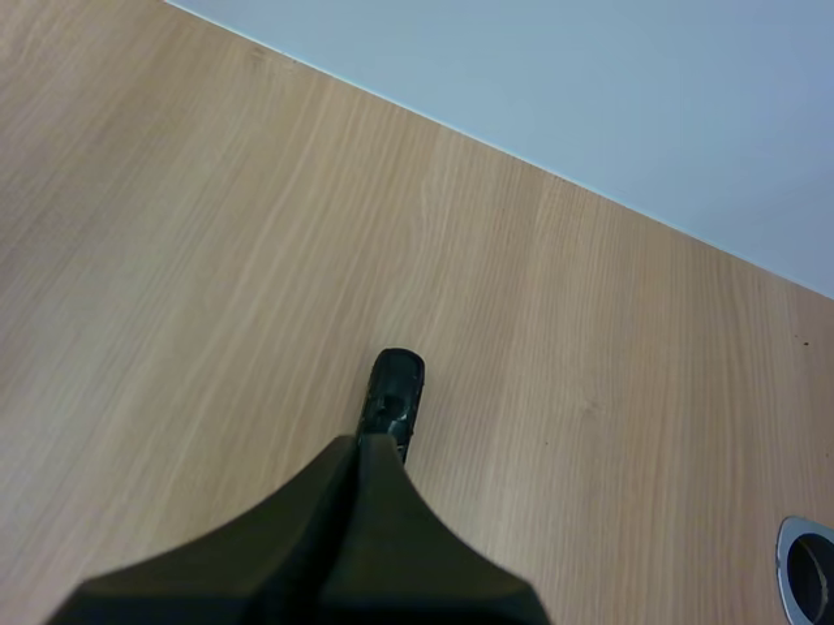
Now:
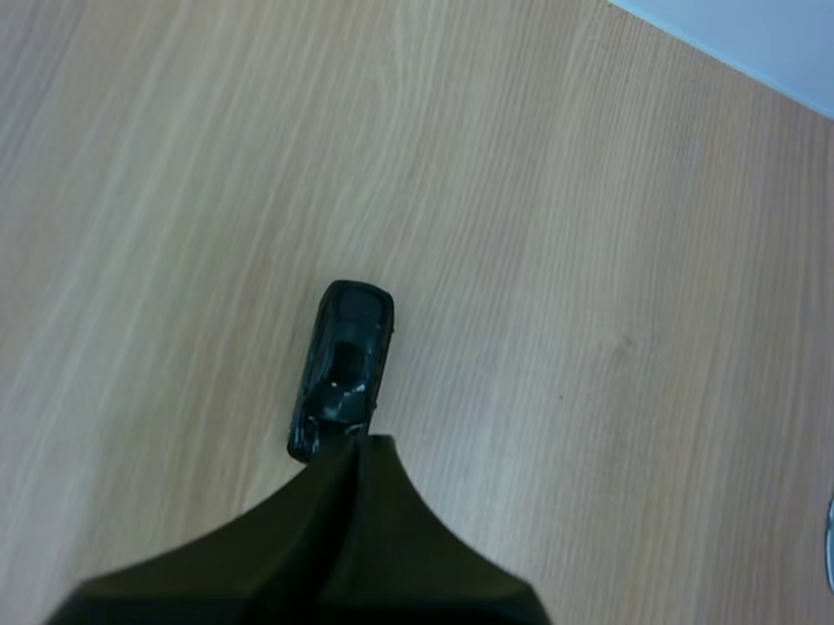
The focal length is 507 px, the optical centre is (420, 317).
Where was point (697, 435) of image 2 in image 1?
[656, 480]
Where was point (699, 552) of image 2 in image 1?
[669, 579]
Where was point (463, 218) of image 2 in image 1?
[469, 313]
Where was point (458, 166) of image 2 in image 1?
[465, 279]
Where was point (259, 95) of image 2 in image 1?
[336, 233]
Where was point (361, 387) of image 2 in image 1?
[404, 417]
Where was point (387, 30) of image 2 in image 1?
[417, 196]
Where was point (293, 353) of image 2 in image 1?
[353, 400]
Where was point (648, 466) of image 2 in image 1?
[619, 502]
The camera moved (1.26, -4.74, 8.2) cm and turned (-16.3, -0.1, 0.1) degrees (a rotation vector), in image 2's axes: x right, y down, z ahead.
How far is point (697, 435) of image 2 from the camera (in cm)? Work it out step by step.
Match in image 1: (656, 480)
Lens distortion: small
Without the rotation = (656, 480) rotated by (16.3, 0.1, -0.1) degrees = (646, 330)
Disparity in y = 330 - 435 = -105 px
Pixels from centre = 330 - 317 = 13 px
Depth = (focal length × move down - pixels from centre × move ahead) / disparity = (507 × (-4.74) - 13 × 8.2) / (-105) = (-2403.18 - 106.6) / (-105) = -2509.78 / (-105) = 23.9 cm
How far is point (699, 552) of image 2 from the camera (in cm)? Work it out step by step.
Match in image 1: (669, 579)
Lens distortion: small
Without the rotation = (669, 579) rotated by (16.3, 0.1, -0.1) degrees = (647, 416)
Disparity in y = 416 - 552 = -136 px
Pixels from centre = 416 - 317 = 99 px
Depth = (focal length × move down - pixels from centre × move ahead) / disparity = (507 × (-4.74) - 99 × 8.2) / (-136) = (-2403.18 - 811.8) / (-136) = -3214.98 / (-136) = 23.6 cm
